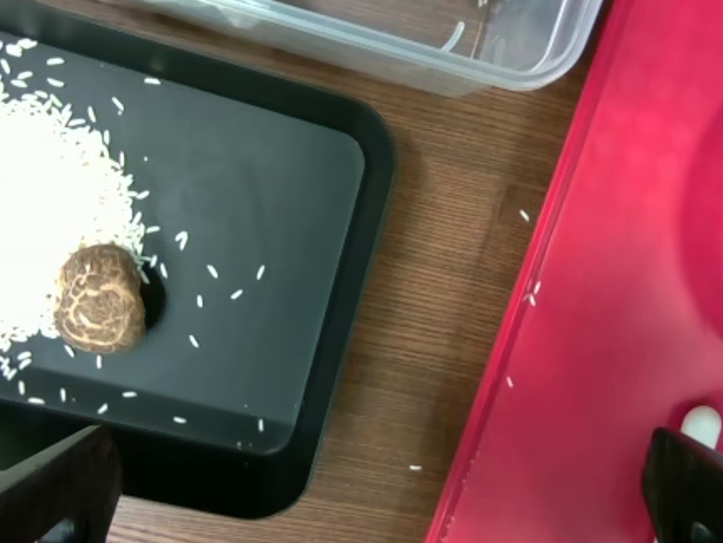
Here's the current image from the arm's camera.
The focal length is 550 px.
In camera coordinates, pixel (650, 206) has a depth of 27.1 centimeters.
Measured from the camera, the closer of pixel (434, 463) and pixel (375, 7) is pixel (375, 7).
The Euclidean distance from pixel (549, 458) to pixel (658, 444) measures 21.7 centimeters.
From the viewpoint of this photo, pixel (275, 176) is 25.6 centimeters away.
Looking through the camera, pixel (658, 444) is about 9.1 centimeters away.
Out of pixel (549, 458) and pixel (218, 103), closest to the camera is pixel (218, 103).
